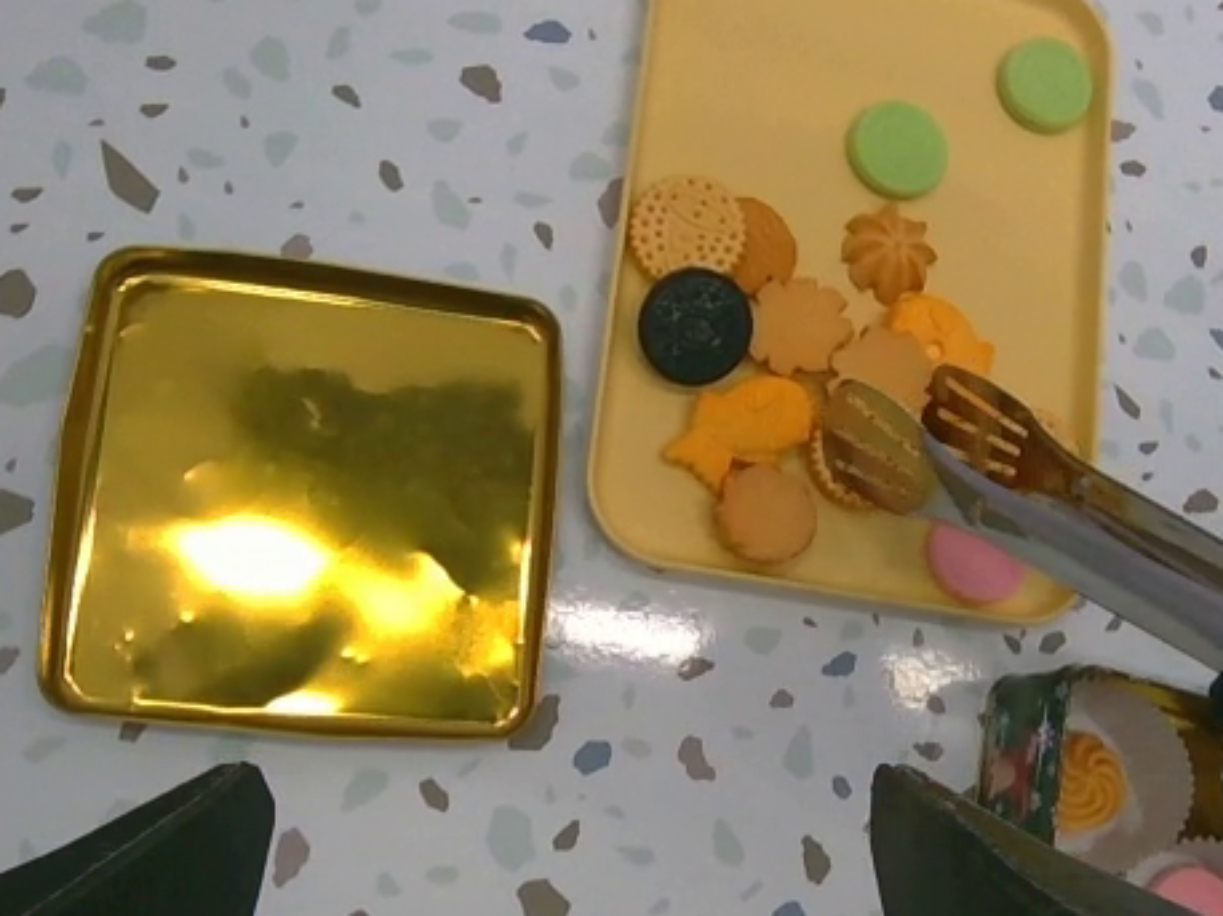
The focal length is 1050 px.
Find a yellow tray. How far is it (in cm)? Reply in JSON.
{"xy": [770, 52], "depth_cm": 45.9}
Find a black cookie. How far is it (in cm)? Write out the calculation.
Location: (698, 319)
Opposite edges: (695, 268), (695, 385)
Size in the image = 385 - 268 = 117 px
True size ~ 4.5 cm
Depth = focal length * true size / size in the image = 1050 * 4.5 / 117 = 40.4 cm
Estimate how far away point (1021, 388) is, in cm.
45.9
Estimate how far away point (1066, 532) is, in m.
0.330
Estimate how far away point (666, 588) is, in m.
0.416
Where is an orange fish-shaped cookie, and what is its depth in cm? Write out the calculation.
Location: (757, 420)
Opposite edges: (673, 462), (804, 390)
Size in the image = sqrt((804 - 673)**2 + (462 - 390)**2) = 149 px
True size ~ 6.0 cm
Depth = focal length * true size / size in the image = 1050 * 6.0 / 149 = 42.3 cm
